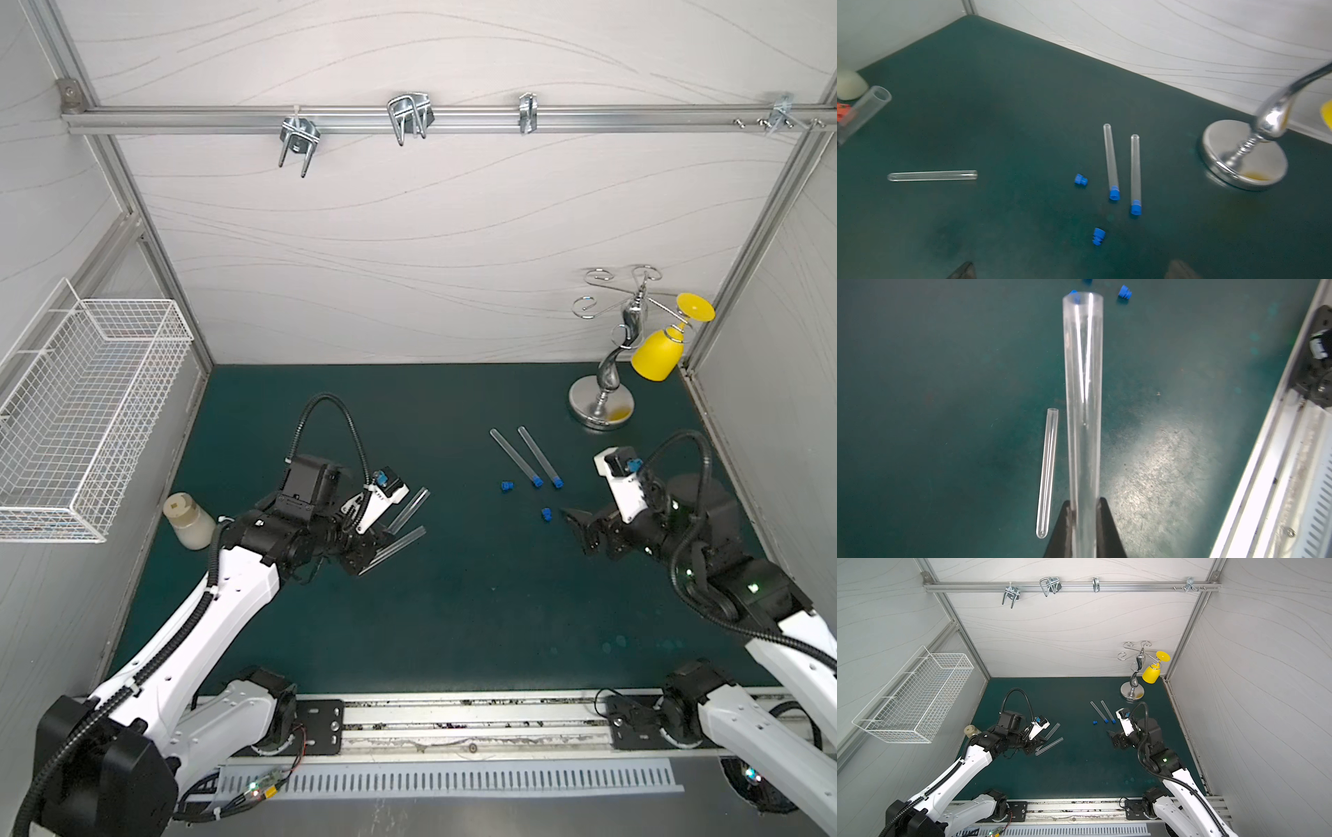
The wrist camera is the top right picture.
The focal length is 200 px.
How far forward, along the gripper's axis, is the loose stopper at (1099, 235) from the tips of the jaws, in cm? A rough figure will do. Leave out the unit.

17

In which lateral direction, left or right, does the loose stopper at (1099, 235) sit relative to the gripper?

right

